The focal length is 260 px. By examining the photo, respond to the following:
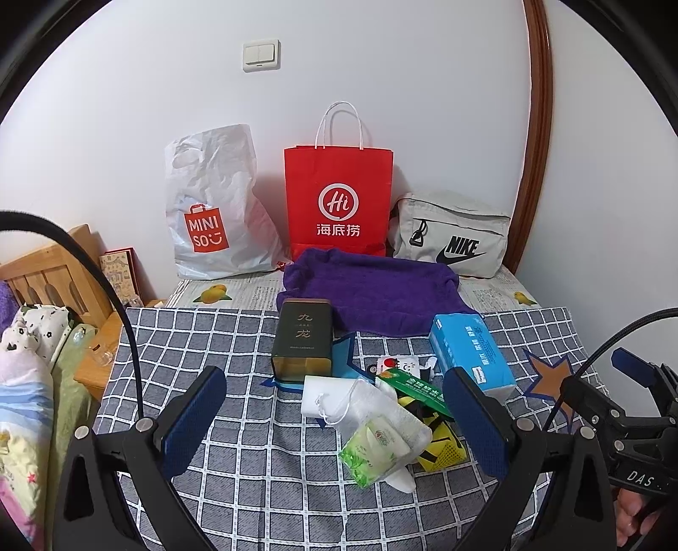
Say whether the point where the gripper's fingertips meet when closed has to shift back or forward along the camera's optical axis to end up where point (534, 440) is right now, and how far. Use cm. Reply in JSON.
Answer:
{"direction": "back", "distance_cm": 7.8}

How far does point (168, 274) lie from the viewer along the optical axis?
0.736 m

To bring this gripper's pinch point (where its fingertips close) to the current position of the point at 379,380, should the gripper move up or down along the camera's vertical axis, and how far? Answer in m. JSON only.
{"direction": "down", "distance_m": 0.075}

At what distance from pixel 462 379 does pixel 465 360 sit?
0.269 metres

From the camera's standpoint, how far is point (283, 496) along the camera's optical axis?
0.714 feet

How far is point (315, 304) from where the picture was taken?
40.5 centimetres

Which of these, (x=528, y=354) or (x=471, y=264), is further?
(x=471, y=264)

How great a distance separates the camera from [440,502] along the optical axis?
21.0 centimetres

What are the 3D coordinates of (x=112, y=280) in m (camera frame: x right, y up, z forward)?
(-0.766, 0.048, 0.656)

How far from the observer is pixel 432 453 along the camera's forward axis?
0.735ft

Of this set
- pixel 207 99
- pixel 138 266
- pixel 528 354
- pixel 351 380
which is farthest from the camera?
pixel 138 266

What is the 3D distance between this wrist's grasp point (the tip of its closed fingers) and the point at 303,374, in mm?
230

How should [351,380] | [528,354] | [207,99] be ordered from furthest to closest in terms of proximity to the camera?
[207,99]
[528,354]
[351,380]

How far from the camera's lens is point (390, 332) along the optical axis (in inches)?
16.90

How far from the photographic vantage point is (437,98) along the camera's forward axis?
1.630 ft

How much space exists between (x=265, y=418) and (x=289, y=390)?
58 millimetres

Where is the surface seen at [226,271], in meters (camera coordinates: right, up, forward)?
(-0.237, 0.052, 0.539)

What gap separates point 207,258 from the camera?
0.507 meters

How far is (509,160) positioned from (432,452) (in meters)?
0.818

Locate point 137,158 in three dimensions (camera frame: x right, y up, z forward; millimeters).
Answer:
(-564, 388, 506)

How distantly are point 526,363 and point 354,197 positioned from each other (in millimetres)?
484

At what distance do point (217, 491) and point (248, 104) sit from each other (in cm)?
74.3

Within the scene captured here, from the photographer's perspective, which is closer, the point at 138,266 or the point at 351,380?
the point at 351,380

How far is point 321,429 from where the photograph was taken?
11.58 inches

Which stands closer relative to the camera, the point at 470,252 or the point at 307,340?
the point at 307,340

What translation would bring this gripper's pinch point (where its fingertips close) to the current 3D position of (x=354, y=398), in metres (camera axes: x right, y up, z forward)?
(0.023, -0.082, 0.147)

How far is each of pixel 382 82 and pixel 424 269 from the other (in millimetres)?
483
